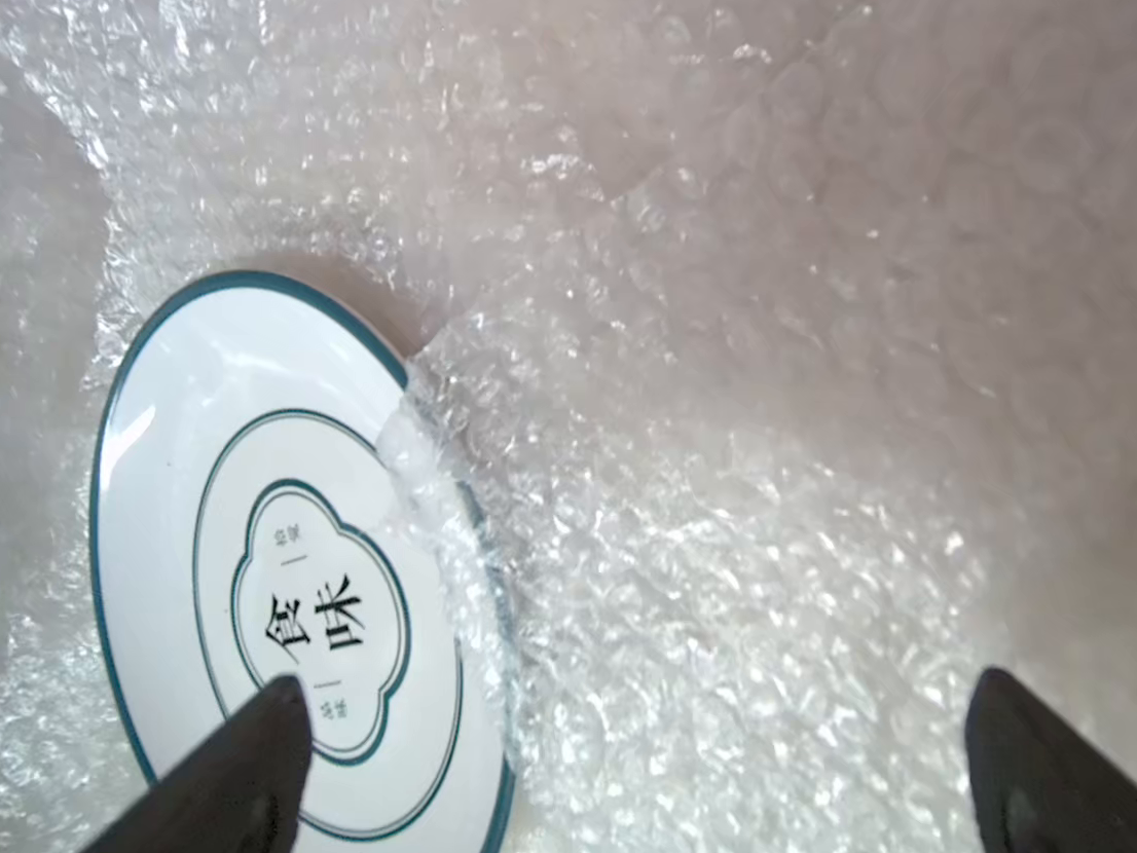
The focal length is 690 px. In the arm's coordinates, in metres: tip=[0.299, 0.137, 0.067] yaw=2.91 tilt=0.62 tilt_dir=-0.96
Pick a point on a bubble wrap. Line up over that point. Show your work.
Bubble wrap: at (950, 147)
Going straight down, the gripper lands at: (749, 576)
Offset right in the picture: about 0.036 m
Offset up in the picture: about 0.080 m
Picture right, in the arm's axes = (cos(yaw), sin(yaw)) = (cos(2.91), sin(2.91)) = (-0.973, 0.230)
Picture up, in the arm's axes = (-sin(yaw), cos(yaw)) = (-0.230, -0.973)
Move = offset right * picture right + offset up * picture up = 0.036 * (-0.973, 0.230) + 0.080 * (-0.230, -0.973) = (-0.053, -0.070) m
New position = tip + move = (0.299, 0.137) + (-0.053, -0.070) = (0.246, 0.067) m
Distance to move = sqrt((-0.053)^2 + (-0.070)^2) = 0.088 m
Lined up before the move (within 0.02 m)? 0.088 >= 0.02, so no
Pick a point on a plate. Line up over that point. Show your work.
Plate: at (251, 584)
Going straight down, the gripper lands at: (749, 576)
Offset right in the picture: about -0.162 m
Offset up in the picture: about -0.033 m
Picture right, in the arm's axes = (cos(yaw), sin(yaw)) = (cos(2.91), sin(2.91)) = (-0.973, 0.230)
Picture up, in the arm's axes = (-sin(yaw), cos(yaw)) = (-0.230, -0.973)
Move = offset right * picture right + offset up * picture up = -0.162 * (-0.973, 0.230) + (-0.033) * (-0.230, -0.973) = (0.165, -0.005) m
New position = tip + move = (0.299, 0.137) + (0.165, -0.005) = (0.464, 0.132) m
Distance to move = sqrt(0.165^2 + (-0.005)^2) = 0.165 m
Lined up before the move (within 0.02 m)? 0.165 >= 0.02, so no
